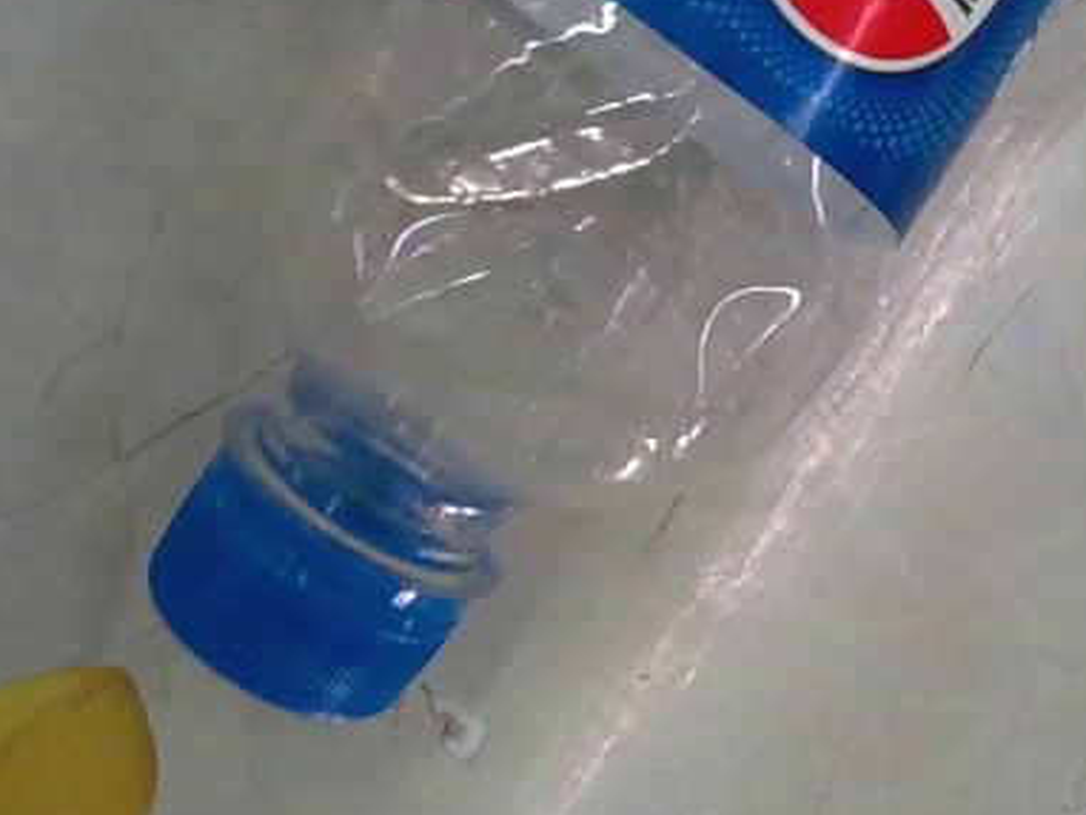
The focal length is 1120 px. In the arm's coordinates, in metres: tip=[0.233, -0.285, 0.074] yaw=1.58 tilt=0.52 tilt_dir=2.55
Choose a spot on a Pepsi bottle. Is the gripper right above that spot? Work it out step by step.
Pepsi bottle: pixel (708, 18)
Where the gripper would land: (577, 565)
Gap right in the image ≈ 0.000 m
Gap up in the image ≈ 0.059 m
Image right, in the arm's axes = (cos(yaw), sin(yaw)) = (cos(1.58), sin(1.58)) = (-0.009, 1.000)
Image up, in the arm's axes = (-sin(yaw), cos(yaw)) = (-1.000, -0.009)
Move = gap right × image right + gap up × image up = 0.000 × (-0.009, 1.000) + 0.059 × (-1.000, -0.009) = (-0.059, -0.001) m
Target = tip + move = (0.233, -0.285) + (-0.059, -0.001) = (0.174, -0.286) m
Distance to move = √((-0.059)² + (-0.001)²) = 0.059 m
Lined up (within 0.02 m)? 0.059 ≥ 0.02, so no
